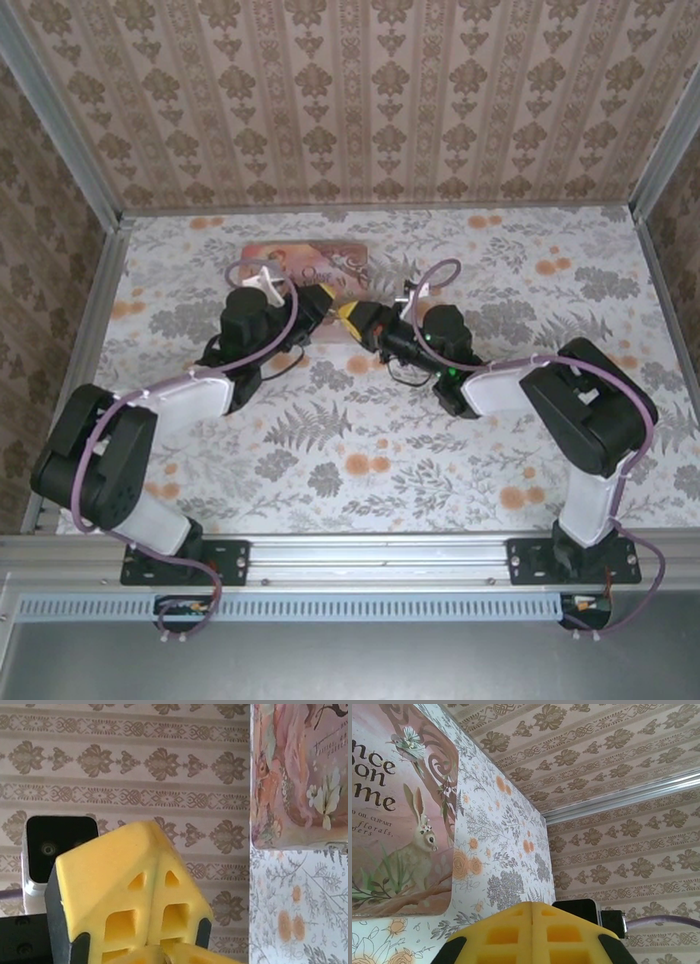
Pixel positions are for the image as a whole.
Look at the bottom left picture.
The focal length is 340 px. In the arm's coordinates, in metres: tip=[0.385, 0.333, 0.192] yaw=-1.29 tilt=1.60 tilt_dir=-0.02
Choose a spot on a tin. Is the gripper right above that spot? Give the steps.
Tin: at (342, 737)
Where the gripper would land: (167, 959)
Gap right in the image ~ 0.078 m
Gap up in the image ~ 0.087 m
Image right, in the arm's axes = (cos(yaw), sin(yaw)) = (cos(-1.29), sin(-1.29)) = (0.277, -0.961)
Image up, in the arm's axes = (-sin(yaw), cos(yaw)) = (0.961, 0.277)
Move = gap right * image right + gap up * image up = 0.078 * (0.277, -0.961) + 0.087 * (0.961, 0.277) = (0.105, -0.051) m
New position = tip + move = (0.385, 0.333) + (0.105, -0.051) = (0.490, 0.282) m
Distance to move = sqrt(0.105**2 + (-0.051)**2) = 0.117 m
Lined up (within 0.02 m)? 0.117 >= 0.02, so no
